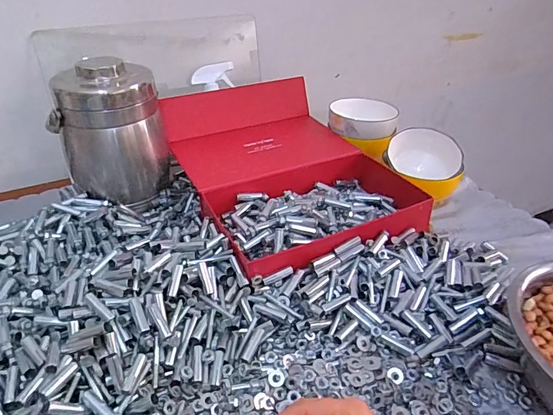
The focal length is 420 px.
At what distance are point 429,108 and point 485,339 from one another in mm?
870

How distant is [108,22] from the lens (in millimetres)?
739

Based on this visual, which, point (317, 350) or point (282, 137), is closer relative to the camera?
point (317, 350)

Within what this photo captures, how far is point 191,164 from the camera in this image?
689 millimetres

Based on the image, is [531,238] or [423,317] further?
[531,238]

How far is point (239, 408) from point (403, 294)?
0.774 ft

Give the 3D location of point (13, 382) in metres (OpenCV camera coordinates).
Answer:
(-0.250, 0.167, 0.401)

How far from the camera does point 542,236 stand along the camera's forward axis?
0.646m

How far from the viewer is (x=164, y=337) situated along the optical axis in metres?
0.440

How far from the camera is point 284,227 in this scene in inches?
22.01

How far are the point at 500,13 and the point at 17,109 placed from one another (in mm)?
1216

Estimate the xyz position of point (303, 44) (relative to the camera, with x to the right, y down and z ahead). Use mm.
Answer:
(59, -365, 944)

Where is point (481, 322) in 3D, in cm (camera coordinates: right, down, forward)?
(24.5, 13.7, 50.4)

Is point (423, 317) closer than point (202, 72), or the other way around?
point (423, 317)

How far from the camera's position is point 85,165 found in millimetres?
658

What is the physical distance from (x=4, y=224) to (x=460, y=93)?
119.5 centimetres

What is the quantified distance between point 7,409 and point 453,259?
0.526 meters

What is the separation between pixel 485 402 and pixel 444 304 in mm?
117

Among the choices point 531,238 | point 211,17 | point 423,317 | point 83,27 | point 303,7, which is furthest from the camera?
point 303,7

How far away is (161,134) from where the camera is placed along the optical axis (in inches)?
27.67

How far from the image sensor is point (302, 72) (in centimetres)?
96.1

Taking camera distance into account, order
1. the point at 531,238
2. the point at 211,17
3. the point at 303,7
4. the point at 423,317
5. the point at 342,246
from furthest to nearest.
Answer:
the point at 303,7, the point at 211,17, the point at 531,238, the point at 342,246, the point at 423,317

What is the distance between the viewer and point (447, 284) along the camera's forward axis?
538 mm
